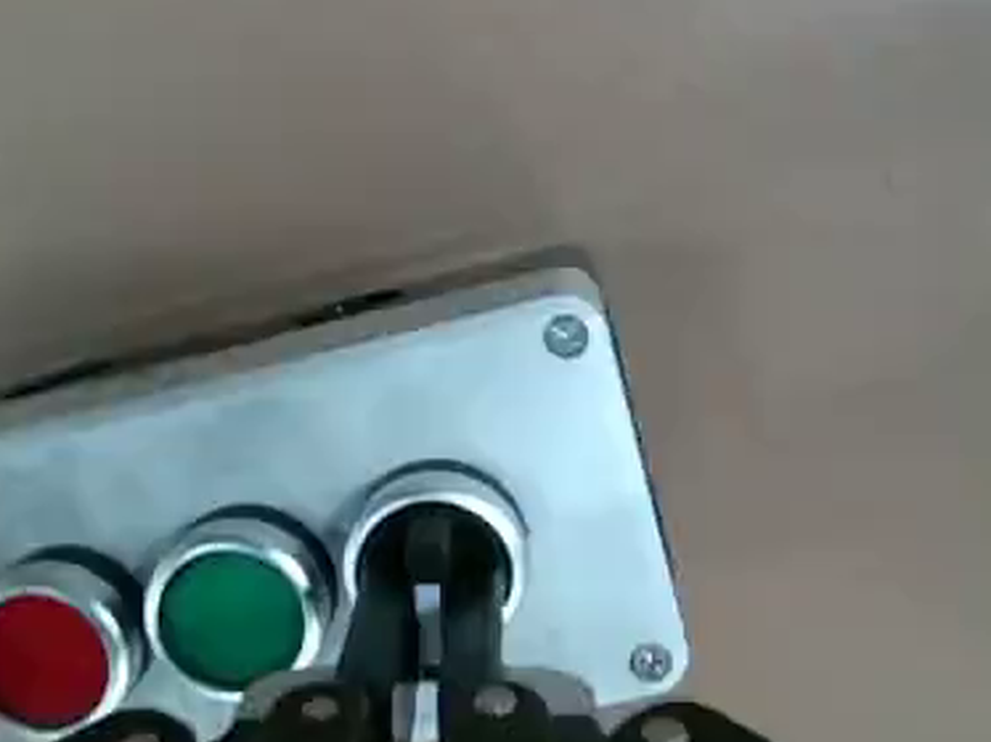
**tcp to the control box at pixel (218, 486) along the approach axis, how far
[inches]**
~0.5 inches.

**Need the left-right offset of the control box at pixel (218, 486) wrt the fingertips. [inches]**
Left by 1.4 inches.

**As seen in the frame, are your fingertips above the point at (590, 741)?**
Yes.

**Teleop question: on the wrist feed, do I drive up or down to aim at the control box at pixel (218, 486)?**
Up.

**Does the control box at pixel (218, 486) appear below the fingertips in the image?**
No.

